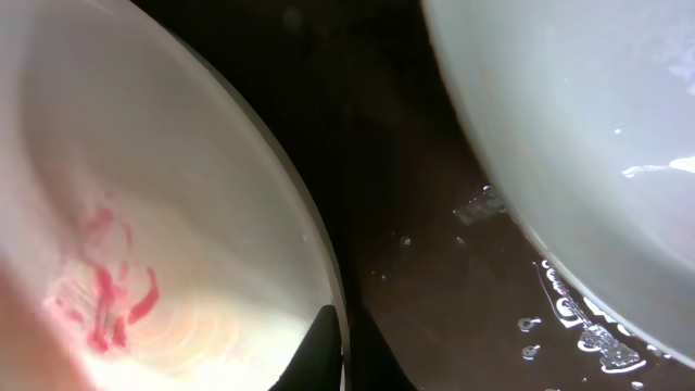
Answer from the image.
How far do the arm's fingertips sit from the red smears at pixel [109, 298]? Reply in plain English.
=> Distance is 0.088 m.
